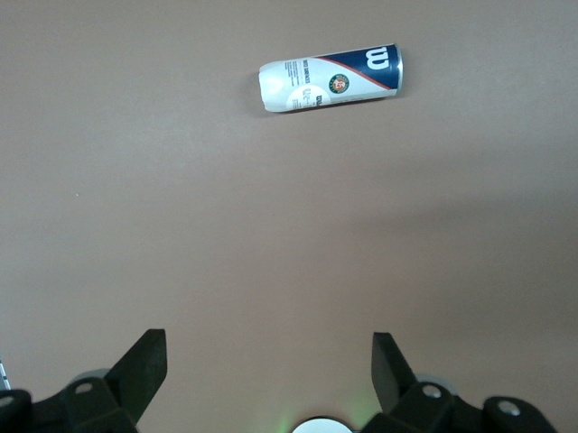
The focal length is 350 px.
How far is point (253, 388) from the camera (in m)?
0.716
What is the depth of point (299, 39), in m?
0.572
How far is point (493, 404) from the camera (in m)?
0.098
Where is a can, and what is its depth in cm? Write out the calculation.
Pixel: (362, 74)
Edge pixels: (261, 89), (402, 68)
Apparent span = sqrt((402 - 261)^2 + (89 - 68)^2) = 143 px
True span: about 21.0 cm
Depth = focal length * true span / apparent span = 350 * 21.0 / 143 = 51.4 cm
